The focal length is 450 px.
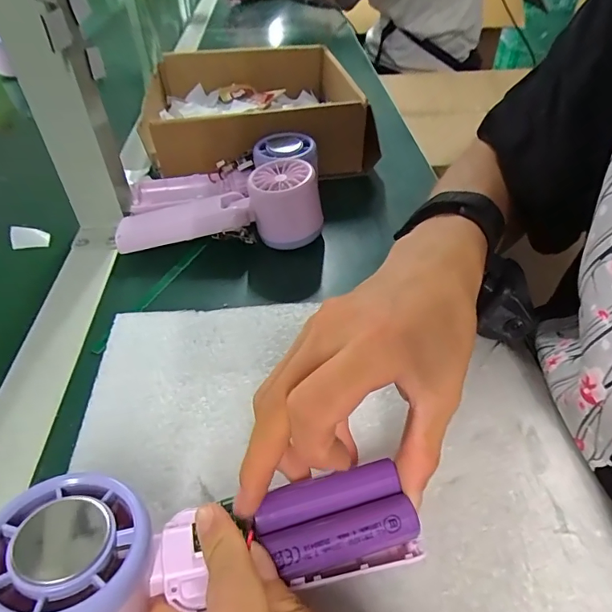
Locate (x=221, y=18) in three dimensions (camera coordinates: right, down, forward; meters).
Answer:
(-0.216, -0.732, 1.146)

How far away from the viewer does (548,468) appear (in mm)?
221

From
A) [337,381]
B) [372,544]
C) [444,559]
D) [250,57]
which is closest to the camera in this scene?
[337,381]

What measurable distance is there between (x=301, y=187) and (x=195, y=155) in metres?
0.137

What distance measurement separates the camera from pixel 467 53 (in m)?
1.157

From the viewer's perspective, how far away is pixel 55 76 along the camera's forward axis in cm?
30.4

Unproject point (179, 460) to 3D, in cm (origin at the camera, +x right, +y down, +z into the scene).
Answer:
(-6.6, 8.1, 23.6)

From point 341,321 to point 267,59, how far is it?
509 mm

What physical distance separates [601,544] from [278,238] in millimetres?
274

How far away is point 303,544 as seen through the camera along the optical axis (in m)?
0.178

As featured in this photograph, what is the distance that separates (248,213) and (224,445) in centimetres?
19.2

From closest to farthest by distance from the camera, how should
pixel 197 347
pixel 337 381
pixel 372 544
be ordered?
pixel 337 381, pixel 372 544, pixel 197 347

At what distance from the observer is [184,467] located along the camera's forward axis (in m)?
0.233

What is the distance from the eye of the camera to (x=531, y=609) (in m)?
0.184

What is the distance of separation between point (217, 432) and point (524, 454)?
0.526 feet

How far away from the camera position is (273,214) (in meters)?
0.349

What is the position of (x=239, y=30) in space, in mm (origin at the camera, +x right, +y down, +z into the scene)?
(-132, -546, 895)

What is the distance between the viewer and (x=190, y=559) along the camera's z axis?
17.6 cm

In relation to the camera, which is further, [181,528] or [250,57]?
[250,57]

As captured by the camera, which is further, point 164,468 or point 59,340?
point 59,340

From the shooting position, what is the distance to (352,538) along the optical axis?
0.180m

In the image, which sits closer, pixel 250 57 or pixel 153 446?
pixel 153 446

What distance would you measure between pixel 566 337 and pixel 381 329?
0.173 m
